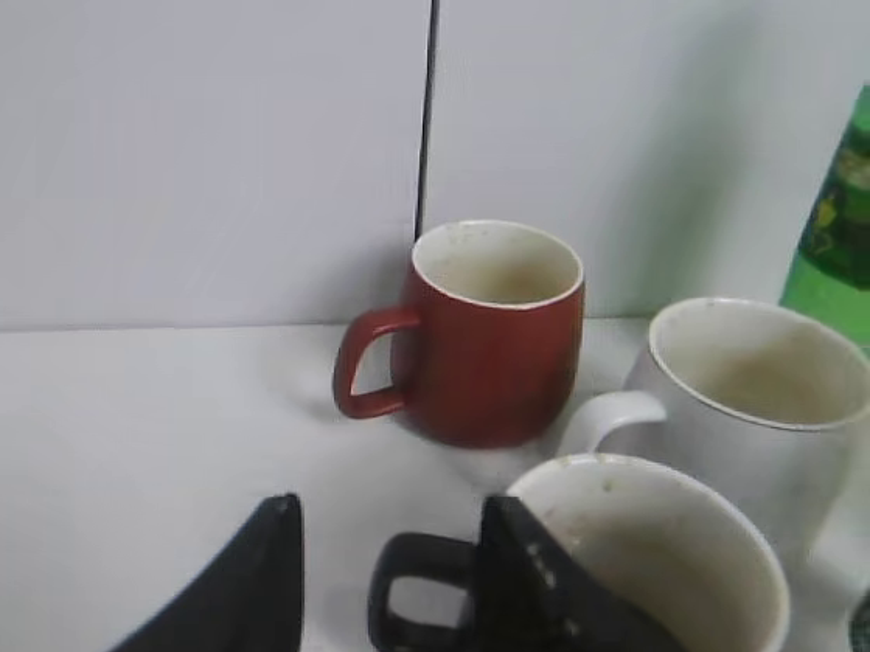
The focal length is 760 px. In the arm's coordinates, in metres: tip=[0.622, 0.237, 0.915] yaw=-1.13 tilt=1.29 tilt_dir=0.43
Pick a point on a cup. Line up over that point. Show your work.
Cup: at (651, 568)
Going straight down, the gripper lands: below the image
Error right in the image ≈ 0.094 m
Error up in the image ≈ 0.085 m
Image right, in the arm's axes = (cos(yaw), sin(yaw)) = (cos(-1.13), sin(-1.13)) = (0.427, -0.904)
Image up, in the arm's axes = (-sin(yaw), cos(yaw)) = (0.904, 0.427)
Move = error right · image right + error up · image up = 0.094 · (0.427, -0.904) + 0.085 · (0.904, 0.427) = (0.117, -0.049) m
Target = tip + move = (0.622, 0.237) + (0.117, -0.049) = (0.739, 0.188) m
Distance to move = √(0.117² + (-0.049)²) = 0.127 m
Lined up before moving (within 0.02 m)? 0.127 ≥ 0.02, so no
